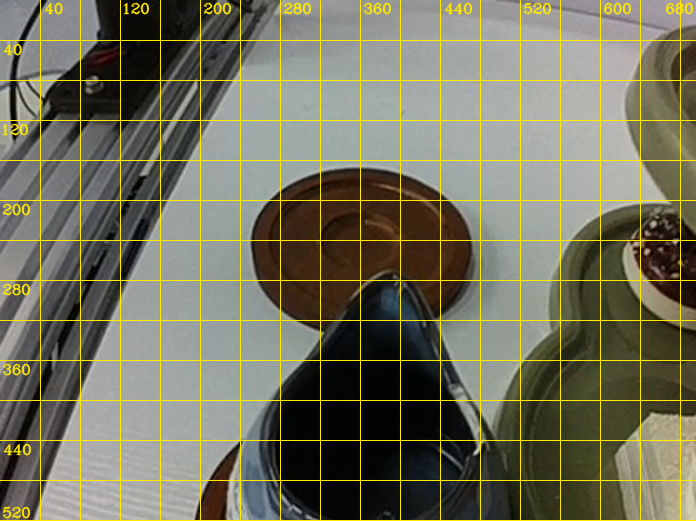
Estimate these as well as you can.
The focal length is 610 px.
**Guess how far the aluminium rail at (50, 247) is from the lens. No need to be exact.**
30 centimetres

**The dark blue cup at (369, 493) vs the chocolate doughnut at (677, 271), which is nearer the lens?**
the dark blue cup

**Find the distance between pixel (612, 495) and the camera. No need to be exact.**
21 centimetres

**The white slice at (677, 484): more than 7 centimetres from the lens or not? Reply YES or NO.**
YES

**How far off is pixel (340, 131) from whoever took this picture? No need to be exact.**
38 centimetres

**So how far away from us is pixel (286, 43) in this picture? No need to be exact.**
47 centimetres

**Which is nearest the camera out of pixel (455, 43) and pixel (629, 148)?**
pixel (629, 148)

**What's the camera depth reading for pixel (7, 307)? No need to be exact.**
26 centimetres

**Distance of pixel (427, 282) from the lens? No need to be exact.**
28 centimetres

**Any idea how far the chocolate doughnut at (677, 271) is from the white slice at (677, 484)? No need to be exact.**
12 centimetres

